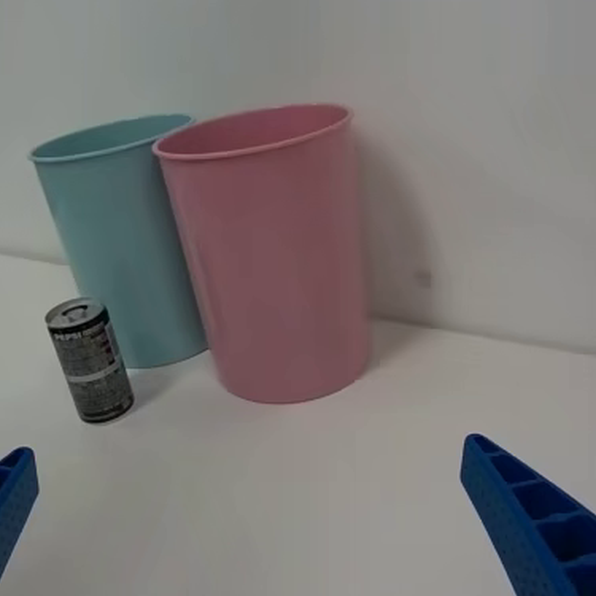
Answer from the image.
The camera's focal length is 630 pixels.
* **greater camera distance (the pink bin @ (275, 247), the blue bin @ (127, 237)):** The blue bin.
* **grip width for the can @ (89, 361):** 5.0 cm.
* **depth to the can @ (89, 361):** 52.7 cm.
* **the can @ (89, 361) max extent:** 11.1 cm.
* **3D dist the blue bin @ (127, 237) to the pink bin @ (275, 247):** 16.3 cm.
